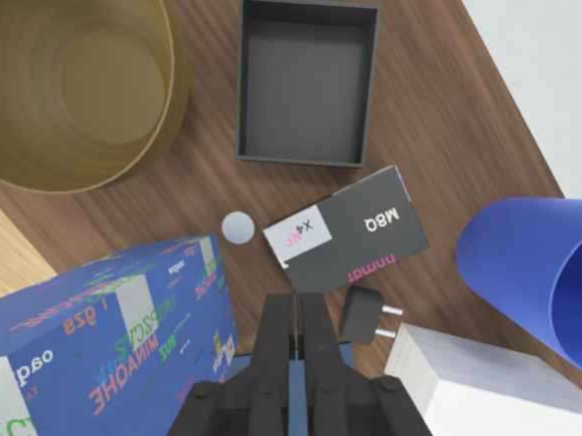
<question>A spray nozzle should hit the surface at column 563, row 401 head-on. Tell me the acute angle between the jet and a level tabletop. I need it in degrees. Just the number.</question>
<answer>0</answer>
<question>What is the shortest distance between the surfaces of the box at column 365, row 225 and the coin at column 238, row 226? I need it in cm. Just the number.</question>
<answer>1</answer>
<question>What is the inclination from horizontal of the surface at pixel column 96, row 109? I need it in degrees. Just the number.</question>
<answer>0</answer>
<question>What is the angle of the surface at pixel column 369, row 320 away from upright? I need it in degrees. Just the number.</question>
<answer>90</answer>
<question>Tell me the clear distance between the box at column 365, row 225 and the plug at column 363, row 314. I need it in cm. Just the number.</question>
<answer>1</answer>
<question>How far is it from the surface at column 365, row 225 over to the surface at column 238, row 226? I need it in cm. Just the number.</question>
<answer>9</answer>
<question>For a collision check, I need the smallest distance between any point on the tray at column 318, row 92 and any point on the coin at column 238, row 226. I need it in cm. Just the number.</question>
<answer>4</answer>
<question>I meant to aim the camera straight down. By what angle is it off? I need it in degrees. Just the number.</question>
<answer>8</answer>
